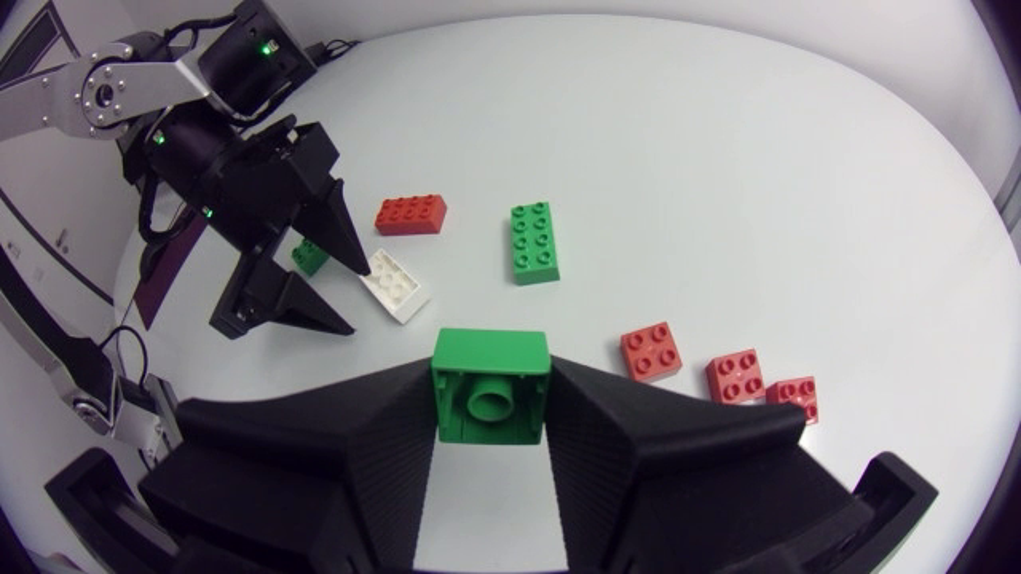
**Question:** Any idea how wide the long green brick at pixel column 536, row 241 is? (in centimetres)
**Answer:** about 3.3 cm

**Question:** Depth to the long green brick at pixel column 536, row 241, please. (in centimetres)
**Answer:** about 26.6 cm

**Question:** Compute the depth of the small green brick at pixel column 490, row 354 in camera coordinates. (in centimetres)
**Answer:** about 9.7 cm

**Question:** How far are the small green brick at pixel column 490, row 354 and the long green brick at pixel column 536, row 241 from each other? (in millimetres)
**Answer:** about 177 mm

